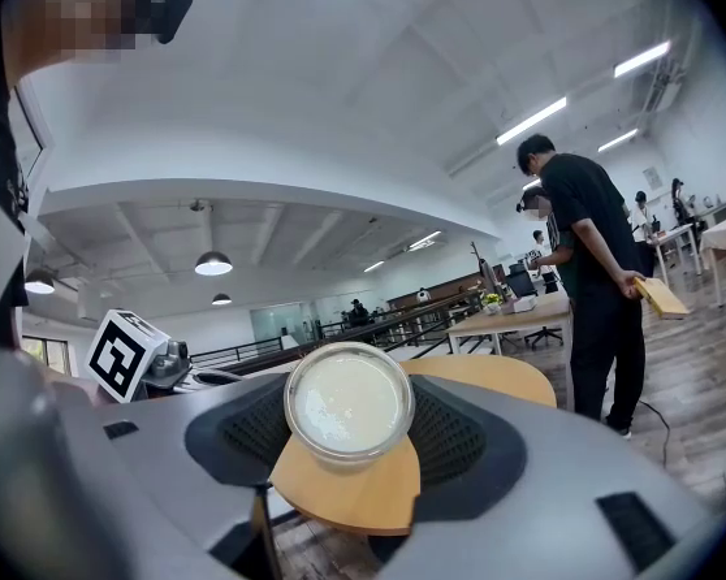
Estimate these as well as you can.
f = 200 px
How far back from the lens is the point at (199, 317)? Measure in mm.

5054

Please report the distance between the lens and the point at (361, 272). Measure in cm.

706.4

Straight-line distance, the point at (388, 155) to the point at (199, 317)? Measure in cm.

668.8

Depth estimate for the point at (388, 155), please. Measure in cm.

237.6

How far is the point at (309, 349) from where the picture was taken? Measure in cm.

115.7

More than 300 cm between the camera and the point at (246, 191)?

no

